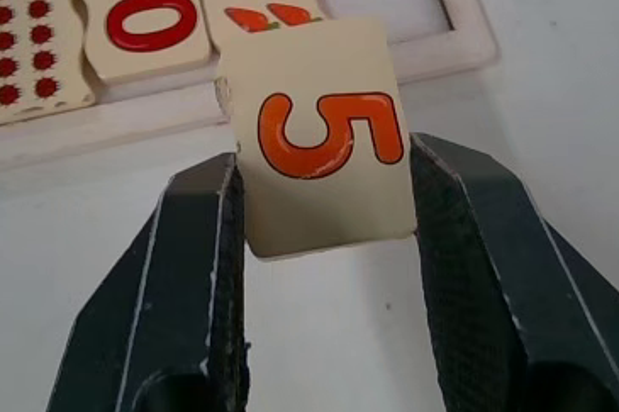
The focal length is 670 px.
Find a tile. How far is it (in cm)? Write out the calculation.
Pixel: (309, 94)
Edge pixels: (297, 27), (338, 244)
Apparent size = sqrt((338 - 297)^2 + (244 - 27)^2) = 221 px
True size: about 3.4 cm
Depth = focal length * true size / apparent size = 670 * 3.4 / 221 = 10.3 cm
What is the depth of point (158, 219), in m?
0.078
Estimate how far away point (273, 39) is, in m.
0.105
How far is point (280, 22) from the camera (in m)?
0.154
